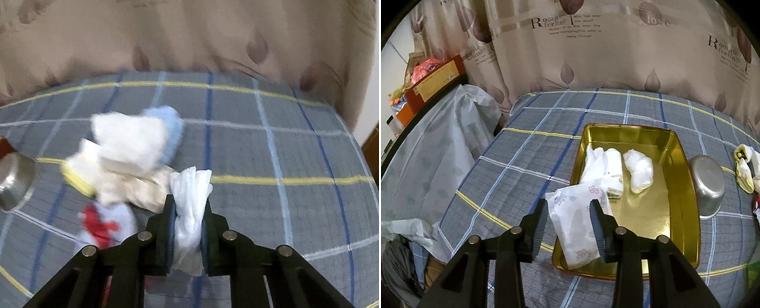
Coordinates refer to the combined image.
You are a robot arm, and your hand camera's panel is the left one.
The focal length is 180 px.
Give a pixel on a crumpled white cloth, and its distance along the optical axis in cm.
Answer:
(191, 195), 10.3 cm

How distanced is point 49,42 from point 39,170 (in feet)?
1.10

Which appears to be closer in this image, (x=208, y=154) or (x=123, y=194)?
(x=123, y=194)

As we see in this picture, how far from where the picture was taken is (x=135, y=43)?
1.112 feet

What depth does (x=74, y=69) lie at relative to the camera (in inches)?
14.68

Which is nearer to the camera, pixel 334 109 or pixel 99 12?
pixel 99 12

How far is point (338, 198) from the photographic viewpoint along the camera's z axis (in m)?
0.20

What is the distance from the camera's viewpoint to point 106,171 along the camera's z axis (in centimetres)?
19.8

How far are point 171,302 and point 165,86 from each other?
0.37m

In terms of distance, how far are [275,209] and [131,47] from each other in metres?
0.42

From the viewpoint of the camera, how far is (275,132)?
291 mm

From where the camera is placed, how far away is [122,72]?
0.40 meters

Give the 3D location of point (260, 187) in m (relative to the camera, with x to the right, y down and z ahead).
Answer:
(0.094, 0.044, 0.226)

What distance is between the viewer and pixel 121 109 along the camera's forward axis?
1.094 ft

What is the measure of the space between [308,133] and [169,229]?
319 millimetres

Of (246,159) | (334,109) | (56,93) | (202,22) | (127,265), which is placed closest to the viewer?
(127,265)

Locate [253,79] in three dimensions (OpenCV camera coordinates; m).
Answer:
(0.151, -0.174, 0.384)

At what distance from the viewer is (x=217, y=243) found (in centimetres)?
7.5
